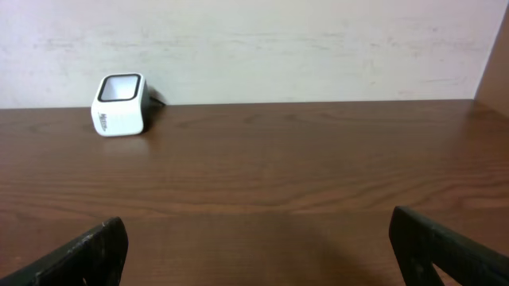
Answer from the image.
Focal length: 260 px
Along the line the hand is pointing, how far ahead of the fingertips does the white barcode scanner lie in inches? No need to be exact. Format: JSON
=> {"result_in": 15}
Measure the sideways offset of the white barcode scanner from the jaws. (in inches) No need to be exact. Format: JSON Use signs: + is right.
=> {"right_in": -9}
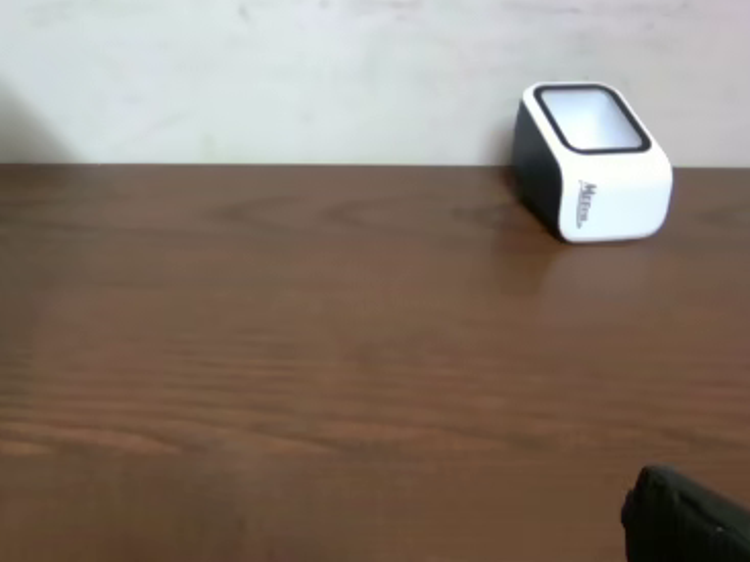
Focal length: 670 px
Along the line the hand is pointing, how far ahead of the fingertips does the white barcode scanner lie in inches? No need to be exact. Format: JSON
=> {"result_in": 15}
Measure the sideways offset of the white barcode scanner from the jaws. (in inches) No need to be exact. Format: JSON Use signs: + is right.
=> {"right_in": 8}
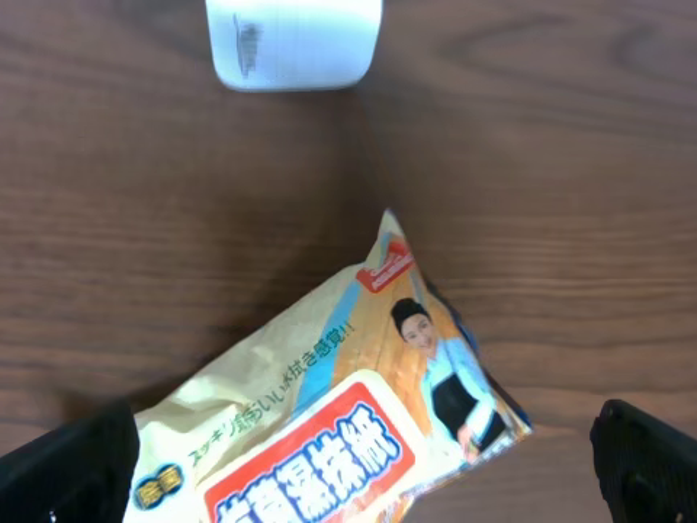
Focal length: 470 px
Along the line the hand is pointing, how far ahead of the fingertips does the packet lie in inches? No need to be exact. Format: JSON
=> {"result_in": 3}
